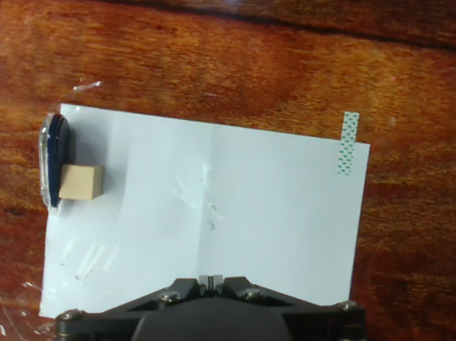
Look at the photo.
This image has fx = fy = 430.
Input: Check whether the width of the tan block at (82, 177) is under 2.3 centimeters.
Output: nope
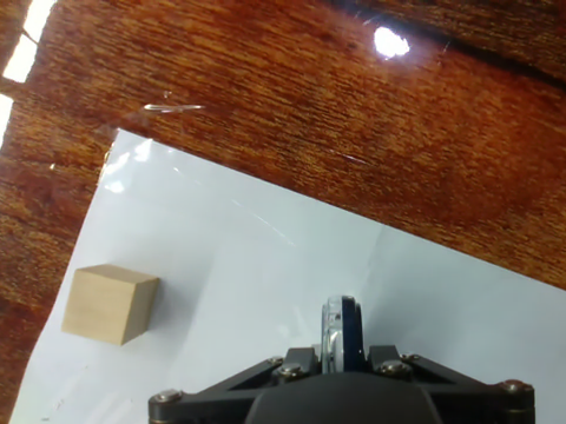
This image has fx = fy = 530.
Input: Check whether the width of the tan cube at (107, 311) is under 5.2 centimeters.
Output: yep
